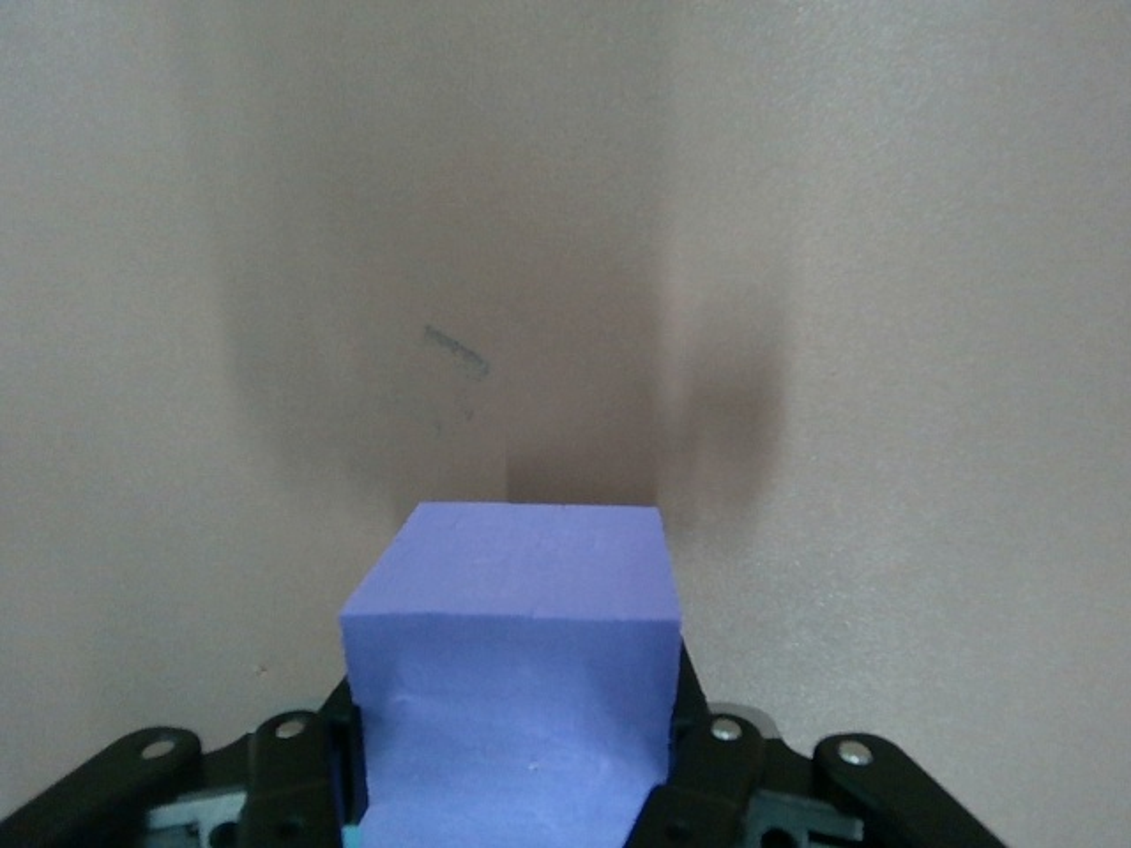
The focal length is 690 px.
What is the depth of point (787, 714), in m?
0.186
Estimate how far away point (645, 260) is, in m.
0.167
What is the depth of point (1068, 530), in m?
0.164
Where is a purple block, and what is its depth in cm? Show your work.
Pixel: (513, 628)
Edge pixels: (349, 675), (675, 675)
Size in pixels = 675 - 349 = 326 px
True size ≈ 5.7 cm
Distance from the camera = focal length · true size / size in pixels = 690 · 5.7 / 326 = 12.1 cm
